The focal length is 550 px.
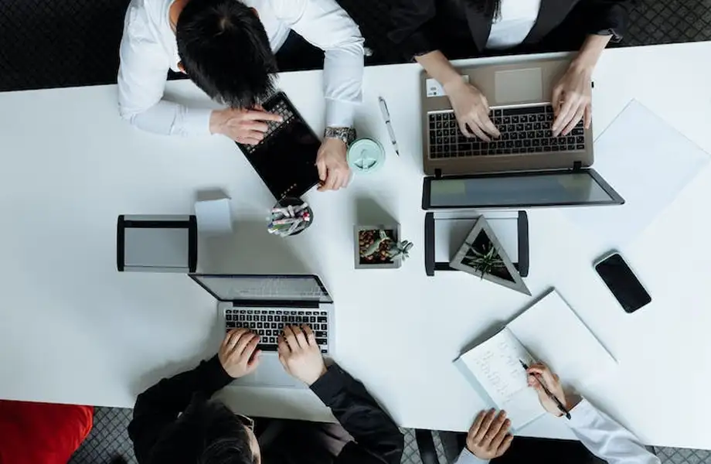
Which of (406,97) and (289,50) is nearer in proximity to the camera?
(406,97)

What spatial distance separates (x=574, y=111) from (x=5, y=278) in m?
1.38

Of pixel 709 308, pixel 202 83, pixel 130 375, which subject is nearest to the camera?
pixel 202 83

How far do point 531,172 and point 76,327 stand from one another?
1111mm

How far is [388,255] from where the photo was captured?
1161 mm

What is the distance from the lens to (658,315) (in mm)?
1111

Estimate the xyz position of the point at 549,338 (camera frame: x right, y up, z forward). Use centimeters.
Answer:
(40, -22, 115)

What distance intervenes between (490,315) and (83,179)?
1.00m

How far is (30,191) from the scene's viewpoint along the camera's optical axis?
4.40 feet

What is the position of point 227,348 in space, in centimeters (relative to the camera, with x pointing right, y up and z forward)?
(-28, -26, 122)

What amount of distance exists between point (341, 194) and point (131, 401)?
0.71 meters

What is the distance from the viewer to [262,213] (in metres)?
1.25

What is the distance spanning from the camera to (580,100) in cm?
107

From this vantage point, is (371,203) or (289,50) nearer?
(371,203)

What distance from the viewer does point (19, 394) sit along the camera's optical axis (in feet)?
4.45

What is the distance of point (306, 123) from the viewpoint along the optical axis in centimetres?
123

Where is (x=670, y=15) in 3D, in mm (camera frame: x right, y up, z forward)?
(906, 621, 1579)

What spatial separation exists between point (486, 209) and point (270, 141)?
1.62 ft

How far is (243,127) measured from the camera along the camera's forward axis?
3.93 feet

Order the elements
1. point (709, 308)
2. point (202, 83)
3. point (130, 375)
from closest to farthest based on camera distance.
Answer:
point (202, 83) < point (709, 308) < point (130, 375)

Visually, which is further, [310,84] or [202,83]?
[310,84]

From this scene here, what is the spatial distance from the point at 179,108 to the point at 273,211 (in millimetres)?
325

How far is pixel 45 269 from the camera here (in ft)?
4.39
